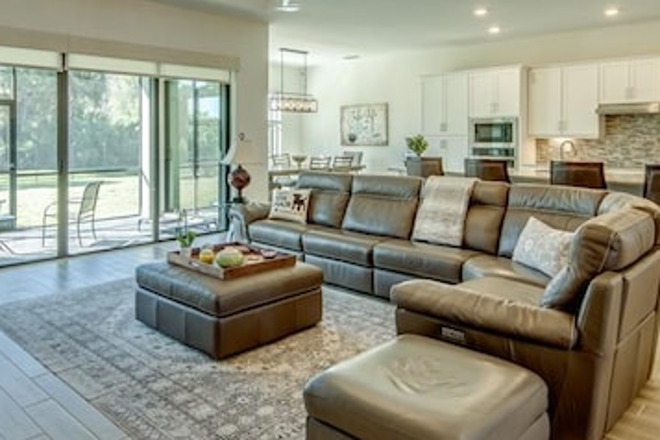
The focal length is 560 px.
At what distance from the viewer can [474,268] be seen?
408 centimetres

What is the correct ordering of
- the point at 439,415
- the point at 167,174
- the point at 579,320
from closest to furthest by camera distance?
the point at 439,415, the point at 579,320, the point at 167,174

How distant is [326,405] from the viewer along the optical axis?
2.14 meters

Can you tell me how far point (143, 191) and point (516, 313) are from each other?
5.23m

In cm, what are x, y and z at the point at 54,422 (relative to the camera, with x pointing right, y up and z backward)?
(-131, -96, -259)

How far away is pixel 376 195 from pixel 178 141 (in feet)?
9.71

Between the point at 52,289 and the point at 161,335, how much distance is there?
5.24 feet

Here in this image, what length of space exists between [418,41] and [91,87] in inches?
221

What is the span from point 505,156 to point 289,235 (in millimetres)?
5161

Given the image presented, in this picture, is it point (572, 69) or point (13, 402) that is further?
point (572, 69)

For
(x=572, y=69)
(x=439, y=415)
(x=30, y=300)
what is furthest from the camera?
(x=572, y=69)

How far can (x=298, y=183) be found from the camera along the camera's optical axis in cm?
606

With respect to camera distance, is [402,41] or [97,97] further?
[402,41]

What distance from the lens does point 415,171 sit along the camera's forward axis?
26.3 ft

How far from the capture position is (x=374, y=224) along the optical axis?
521 centimetres

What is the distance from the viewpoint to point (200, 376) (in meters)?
3.15

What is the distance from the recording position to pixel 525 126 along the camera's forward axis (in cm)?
907

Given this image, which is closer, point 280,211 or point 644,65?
point 280,211

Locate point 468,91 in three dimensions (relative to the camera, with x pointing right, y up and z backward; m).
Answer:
(2.24, 2.15, -9.55)

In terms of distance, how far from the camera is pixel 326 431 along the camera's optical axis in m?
2.18

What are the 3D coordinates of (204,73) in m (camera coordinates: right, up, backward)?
(-1.66, 1.94, -7.08)

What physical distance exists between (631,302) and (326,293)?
102 inches

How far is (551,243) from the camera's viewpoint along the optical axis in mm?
3712
